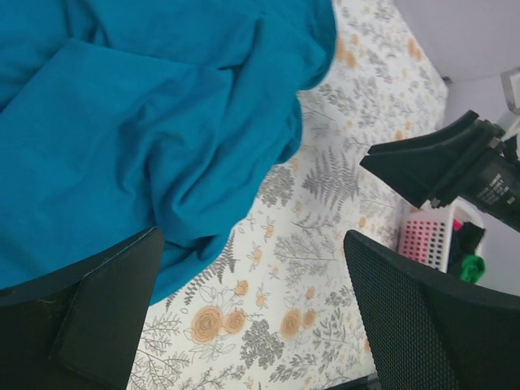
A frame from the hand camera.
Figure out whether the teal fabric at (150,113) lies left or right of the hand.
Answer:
left
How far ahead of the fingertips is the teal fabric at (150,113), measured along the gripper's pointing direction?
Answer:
around 13.6 cm
